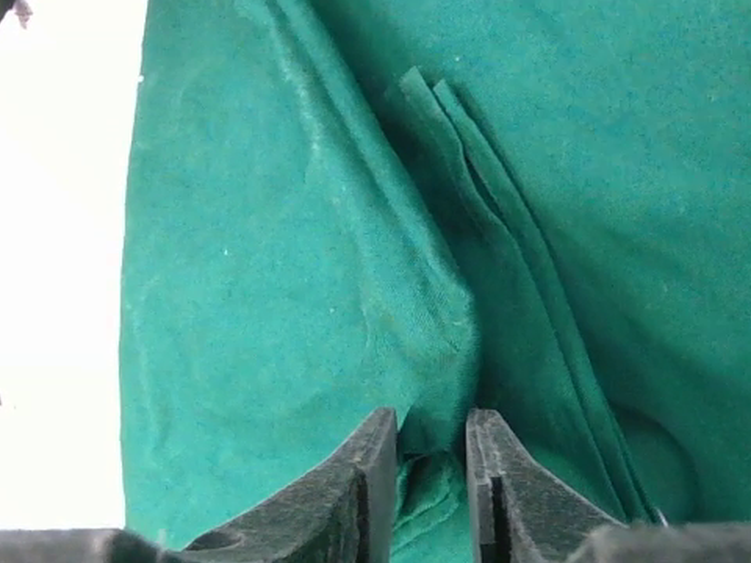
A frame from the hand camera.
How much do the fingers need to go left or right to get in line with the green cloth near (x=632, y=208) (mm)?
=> right: 55
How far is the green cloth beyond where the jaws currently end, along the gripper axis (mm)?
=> 55
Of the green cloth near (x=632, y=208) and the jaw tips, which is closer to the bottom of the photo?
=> the jaw tips
